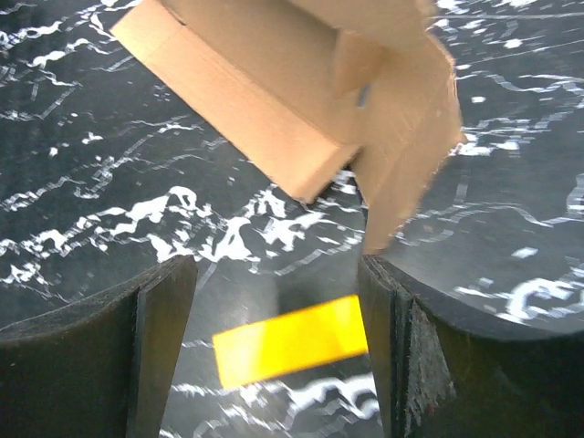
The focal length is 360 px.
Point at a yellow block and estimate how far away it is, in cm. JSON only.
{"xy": [323, 333], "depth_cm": 19.5}
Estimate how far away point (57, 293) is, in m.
0.25
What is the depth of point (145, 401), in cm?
9.8
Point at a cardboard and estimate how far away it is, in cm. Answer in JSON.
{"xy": [307, 82], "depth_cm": 21.9}
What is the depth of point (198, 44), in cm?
28.6
